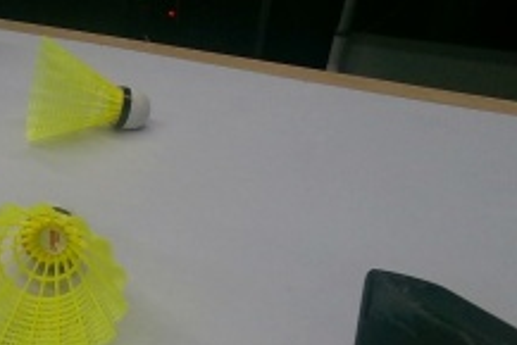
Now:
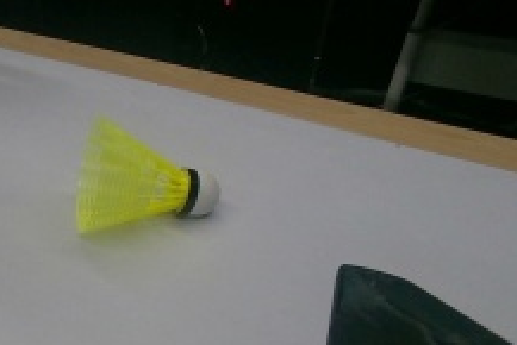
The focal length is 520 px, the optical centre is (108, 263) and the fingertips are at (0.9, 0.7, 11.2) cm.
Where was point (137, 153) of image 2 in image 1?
[77, 67]
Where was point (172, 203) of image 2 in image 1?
[109, 114]
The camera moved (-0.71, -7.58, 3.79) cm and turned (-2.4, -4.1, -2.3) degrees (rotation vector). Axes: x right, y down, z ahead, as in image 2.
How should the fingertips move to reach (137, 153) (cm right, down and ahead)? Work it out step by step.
Match in image 1: (77, 67)
Lens distortion: small
Without the rotation = (77, 67) rotated by (2.4, 4.1, 2.3) degrees = (122, 42)
Shift in y = 42 - 153 = -111 px
Pixels from centre = 42 - 263 = -221 px
Depth = (focal length * move down - pixels from centre * move ahead) / shift = (520 * (-7.58) - (-221) * 3.79) / (-111) = (-3941.6 - (-837.59)) / (-111) = -3104.01 / (-111) = 28.0 cm
Right of the camera = (x - centre x) * depth / focal length = (137 - 108) * 28.0 / 520 = 1.6 cm
Down from the camera = (y - centre y) * depth / focal length = (153 - 263) * 28.0 / 520 = -5.9 cm
From the fingertips = (right, down, depth) - fingertips = (1.6, -5.9, 28.0) - (0.9, 0.7, 11.2) = (0.7, -6.6, 16.8) cm
Between the fingers? no
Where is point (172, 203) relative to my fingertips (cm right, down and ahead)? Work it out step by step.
Match in image 1: (109, 114)
Lens distortion: small
Without the rotation = (109, 114) rotated by (2.4, 4.1, 2.3) degrees = (153, 91)
Shift in y = 91 - 203 = -112 px
Pixels from centre = 91 - 263 = -172 px
Depth = (focal length * move down - pixels from centre * move ahead) / shift = (520 * (-7.58) - (-172) * 3.79) / (-112) = (-3941.6 - (-651.88)) / (-112) = -3289.72 / (-112) = 29.4 cm
Right of the camera = (x - centre x) * depth / focal length = (172 - 108) * 29.4 / 520 = 3.6 cm
Down from the camera = (y - centre y) * depth / focal length = (203 - 263) * 29.4 / 520 = -3.4 cm
From the fingertips = (right, down, depth) - fingertips = (3.6, -3.4, 29.4) - (0.9, 0.7, 11.2) = (2.7, -4.1, 18.2) cm
Between the fingers? no
